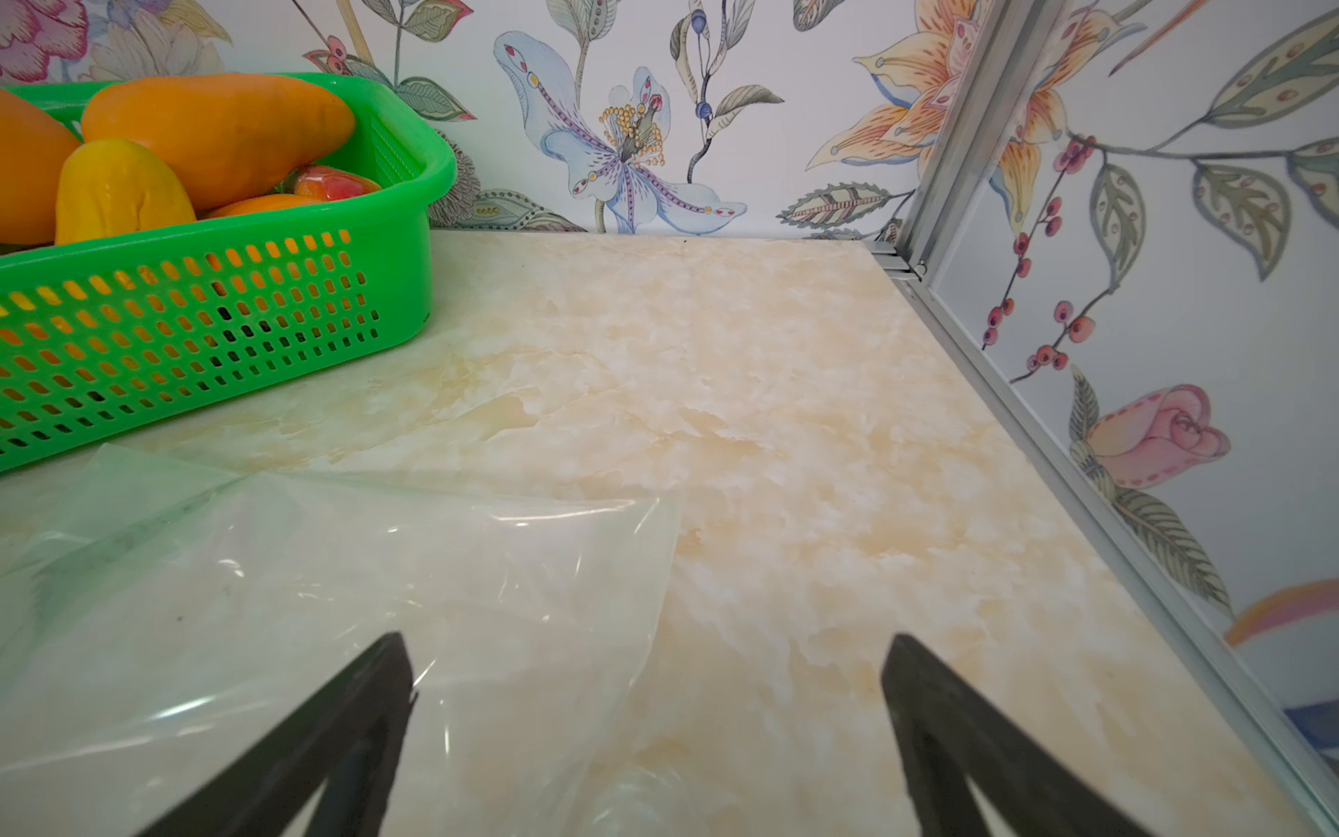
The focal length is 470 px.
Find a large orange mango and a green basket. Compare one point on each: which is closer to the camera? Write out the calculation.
Large orange mango: at (234, 129), depth ≈ 28.3 cm
Green basket: at (155, 323), depth ≈ 20.1 cm
Compare the depths: 20.1 < 28.3
Answer: green basket
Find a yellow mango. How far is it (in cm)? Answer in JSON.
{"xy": [118, 193], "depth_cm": 22.2}
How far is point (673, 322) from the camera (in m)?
0.33
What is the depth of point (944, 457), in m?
0.26
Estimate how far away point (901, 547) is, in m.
0.22
